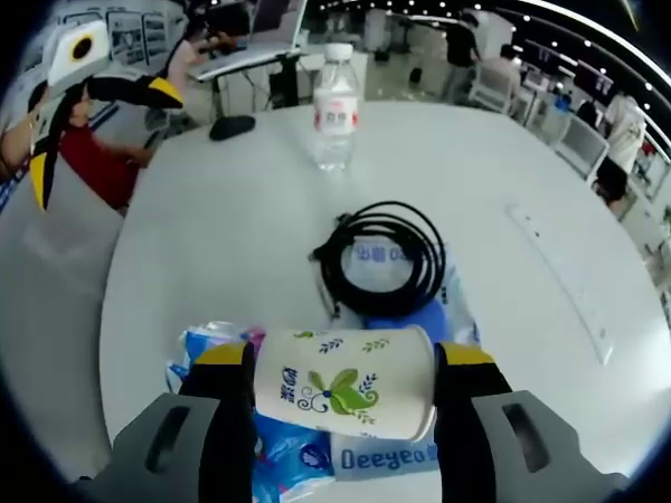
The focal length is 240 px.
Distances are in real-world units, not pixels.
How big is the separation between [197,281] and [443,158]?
411 mm

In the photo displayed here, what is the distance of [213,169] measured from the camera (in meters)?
0.323

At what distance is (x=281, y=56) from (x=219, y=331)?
0.581m

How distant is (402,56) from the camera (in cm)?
331.2

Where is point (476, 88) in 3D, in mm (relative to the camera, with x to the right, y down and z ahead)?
(1649, -1902, 1916)

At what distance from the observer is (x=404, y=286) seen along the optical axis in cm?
18.8

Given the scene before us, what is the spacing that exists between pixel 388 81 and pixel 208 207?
450.2 cm

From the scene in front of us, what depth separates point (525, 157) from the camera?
0.428 meters

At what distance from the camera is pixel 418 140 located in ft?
1.313

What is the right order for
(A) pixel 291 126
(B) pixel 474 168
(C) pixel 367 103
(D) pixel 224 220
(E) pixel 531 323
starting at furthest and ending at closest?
(C) pixel 367 103 → (A) pixel 291 126 → (B) pixel 474 168 → (D) pixel 224 220 → (E) pixel 531 323

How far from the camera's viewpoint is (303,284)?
21.2 centimetres

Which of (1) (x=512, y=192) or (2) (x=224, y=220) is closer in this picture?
(2) (x=224, y=220)

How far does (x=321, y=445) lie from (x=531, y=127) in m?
4.330

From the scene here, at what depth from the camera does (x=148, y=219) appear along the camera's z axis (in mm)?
257

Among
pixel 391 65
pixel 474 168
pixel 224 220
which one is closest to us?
pixel 224 220

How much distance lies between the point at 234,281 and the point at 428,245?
0.614 feet

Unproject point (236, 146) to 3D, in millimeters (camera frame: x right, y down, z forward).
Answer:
(-178, -184, 366)

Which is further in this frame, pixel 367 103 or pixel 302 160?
pixel 367 103

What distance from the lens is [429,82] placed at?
3165 millimetres

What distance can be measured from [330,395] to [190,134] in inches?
22.47

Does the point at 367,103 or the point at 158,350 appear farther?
the point at 367,103

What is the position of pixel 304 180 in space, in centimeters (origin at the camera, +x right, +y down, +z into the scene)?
(-4.1, -9.4, 30.4)

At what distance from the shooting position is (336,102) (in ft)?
0.768
